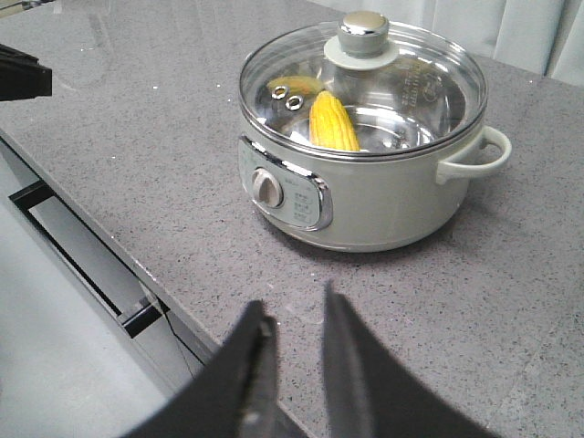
Operator: Which do you think is wider in real life, the metal-rimmed lid near (412, 96) or the rounded knob near (266, 189)?
Robot: the metal-rimmed lid
Operator: Which horizontal direction in the frame leads the rounded knob near (266, 189) to the metal-rimmed lid near (412, 96)?
Robot: right
Operator: Given the rounded knob near (266, 189), is the metal-rimmed lid near (412, 96) down or up from it in the picture?
Robot: up
Operator: Work out the camera-relative left/right, up/down and forward/back move that takes the metal-rimmed lid near (412, 96) to the spot where the yellow corn near (331, 127) is. Round it.
Robot: left 4 inches; down 2 inches; back 1 inch
